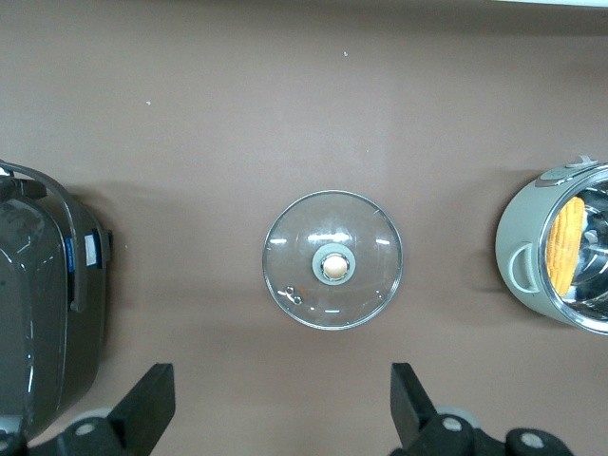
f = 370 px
The lid seen at (333, 260) is how far from pixel (188, 83)? Reply in plain English. Write "skip" for anything that's not in the picture. Straight-line distance, pixel (188, 83) to the lid seen at (333, 260): 380mm.
By how much does the camera's distance to pixel (153, 176) exceed its distance to pixel (516, 254)? Reply in plain English. Pixel (153, 176) sits deeper in the scene than pixel (516, 254), by 88mm.
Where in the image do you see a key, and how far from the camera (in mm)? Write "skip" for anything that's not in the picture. skip
distance camera the cooker seen at (42, 324)
Reply in plain English. Write "skip" for anything that's not in the picture. The camera is separated from the cooker seen at (42, 324) by 454mm.
Who's farther from the camera here, pixel (578, 346) or pixel (82, 382)? Reply in plain English. When pixel (578, 346) and pixel (82, 382) are compared by camera distance, the farther is pixel (578, 346).
